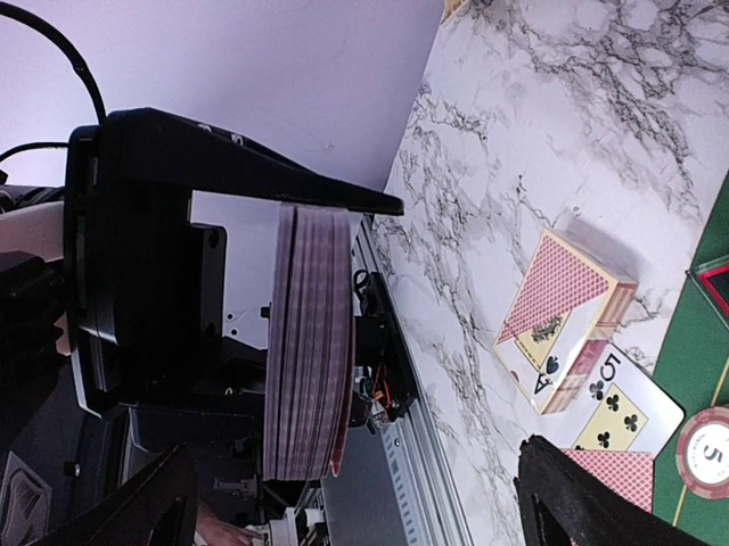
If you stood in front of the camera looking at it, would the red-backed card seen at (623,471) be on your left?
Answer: Yes
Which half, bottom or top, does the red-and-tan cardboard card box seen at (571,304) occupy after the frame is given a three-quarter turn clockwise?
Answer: Top
